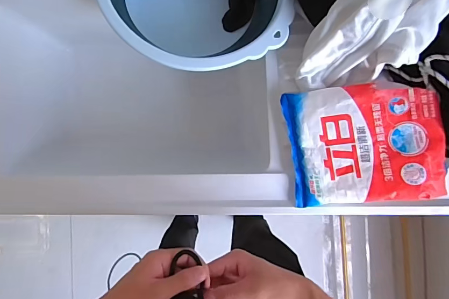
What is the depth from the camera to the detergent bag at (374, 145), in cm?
47.5
